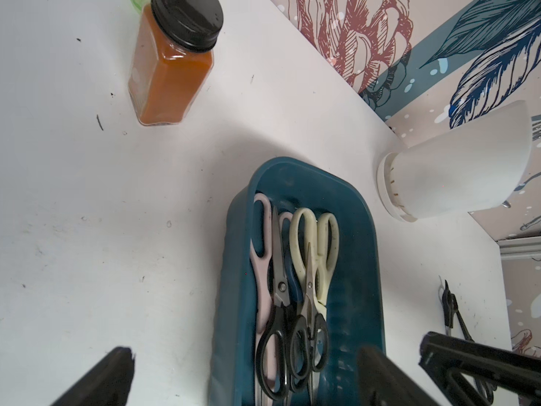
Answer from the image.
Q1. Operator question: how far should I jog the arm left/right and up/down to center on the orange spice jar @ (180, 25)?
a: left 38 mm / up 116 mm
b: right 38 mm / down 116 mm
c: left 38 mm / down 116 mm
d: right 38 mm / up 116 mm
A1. a

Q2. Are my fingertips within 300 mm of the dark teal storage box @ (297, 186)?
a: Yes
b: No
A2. a

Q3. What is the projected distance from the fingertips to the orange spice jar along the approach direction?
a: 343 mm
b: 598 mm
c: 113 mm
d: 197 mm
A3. c

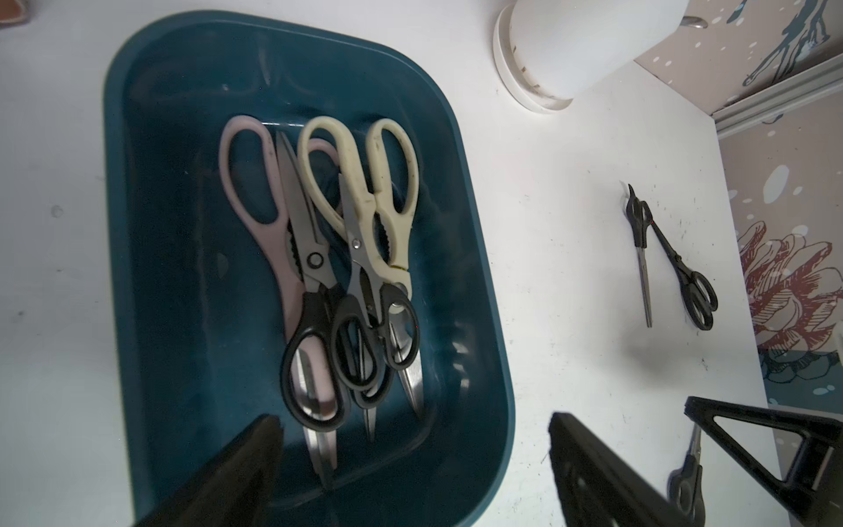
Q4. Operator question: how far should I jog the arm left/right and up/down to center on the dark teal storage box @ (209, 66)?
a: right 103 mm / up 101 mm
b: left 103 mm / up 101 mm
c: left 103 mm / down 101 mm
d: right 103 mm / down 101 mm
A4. b

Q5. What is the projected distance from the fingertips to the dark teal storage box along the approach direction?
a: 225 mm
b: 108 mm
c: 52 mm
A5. b

